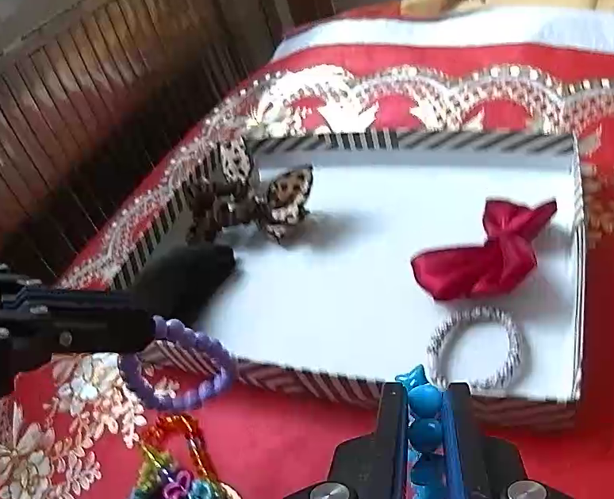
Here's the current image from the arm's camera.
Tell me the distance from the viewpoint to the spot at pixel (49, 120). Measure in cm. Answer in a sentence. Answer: The spot at pixel (49, 120) has a depth from the camera of 55.0 centimetres.
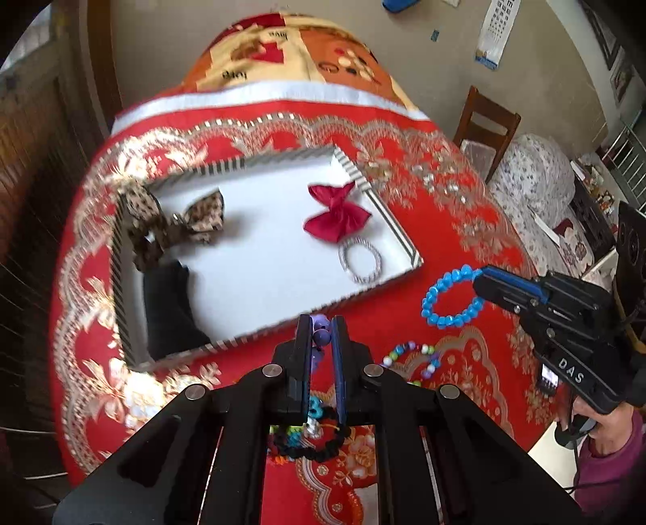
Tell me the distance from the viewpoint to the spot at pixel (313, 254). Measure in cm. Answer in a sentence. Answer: The spot at pixel (313, 254) has a depth from the camera of 28.9 centimetres.
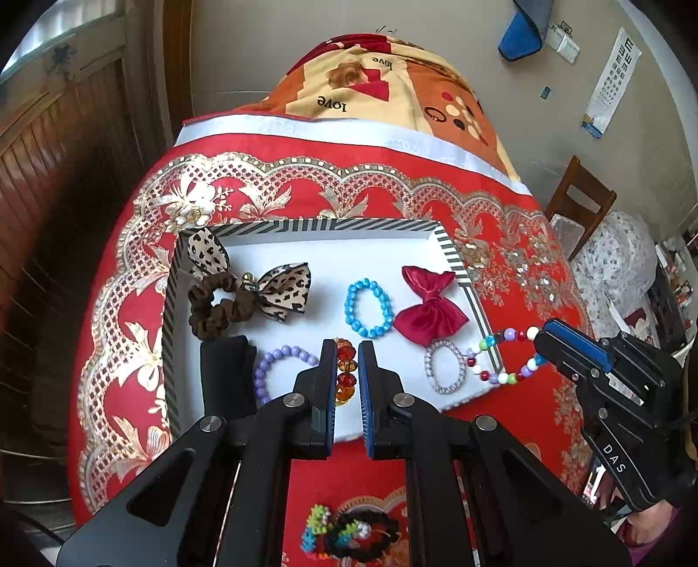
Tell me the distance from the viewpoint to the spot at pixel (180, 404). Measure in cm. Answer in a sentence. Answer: The spot at pixel (180, 404) has a depth from the camera of 18.5 centimetres.
